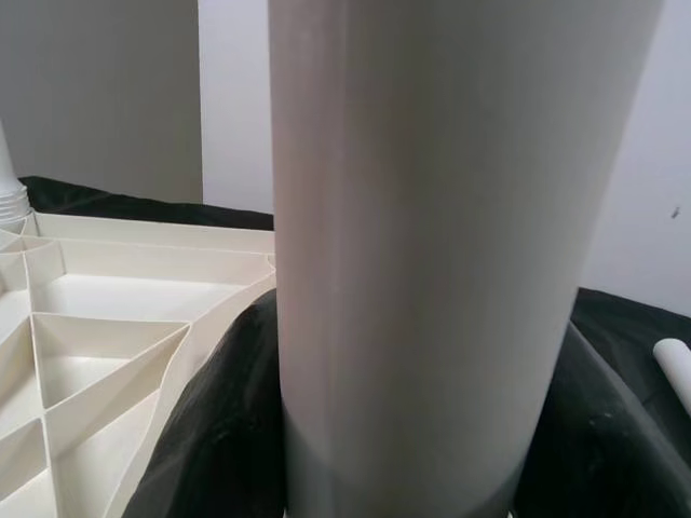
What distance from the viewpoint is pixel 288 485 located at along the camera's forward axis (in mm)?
63

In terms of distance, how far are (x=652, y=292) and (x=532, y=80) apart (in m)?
0.559

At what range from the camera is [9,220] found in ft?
1.161

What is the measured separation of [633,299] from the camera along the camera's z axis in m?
0.505

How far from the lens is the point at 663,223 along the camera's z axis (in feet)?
1.559

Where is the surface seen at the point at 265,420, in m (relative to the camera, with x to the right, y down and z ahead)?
(-0.011, 0.022, 0.057)

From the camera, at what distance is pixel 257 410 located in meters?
0.057

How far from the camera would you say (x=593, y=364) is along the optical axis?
6.0 centimetres

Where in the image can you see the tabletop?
(107, 323)

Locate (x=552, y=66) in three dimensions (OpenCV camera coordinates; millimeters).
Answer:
(22, -20, 47)

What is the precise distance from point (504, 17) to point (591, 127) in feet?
0.055

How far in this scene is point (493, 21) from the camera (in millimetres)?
46

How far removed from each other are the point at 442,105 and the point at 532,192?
0.050 feet

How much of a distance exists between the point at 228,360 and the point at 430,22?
50mm

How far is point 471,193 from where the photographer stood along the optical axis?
2.08 inches
